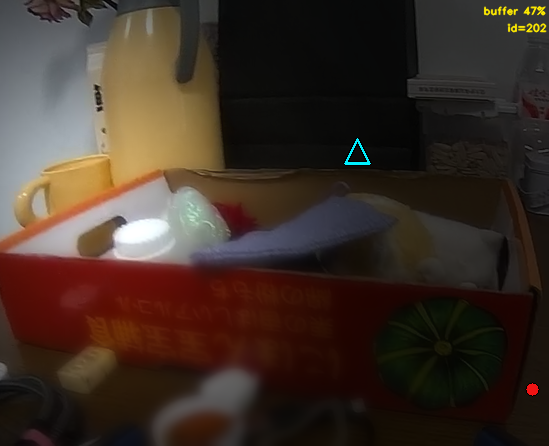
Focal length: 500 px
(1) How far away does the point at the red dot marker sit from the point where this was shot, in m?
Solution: ~0.230 meters
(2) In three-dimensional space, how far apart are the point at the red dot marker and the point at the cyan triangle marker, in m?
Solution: ~0.425 meters
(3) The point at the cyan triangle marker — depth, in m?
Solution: ~0.615 meters
